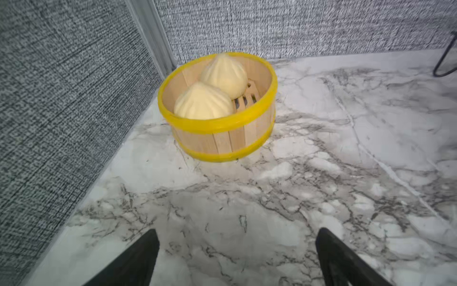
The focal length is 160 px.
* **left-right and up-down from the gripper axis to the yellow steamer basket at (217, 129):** Left 0.7 inches, up 1.1 inches
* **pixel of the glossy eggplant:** Not visible
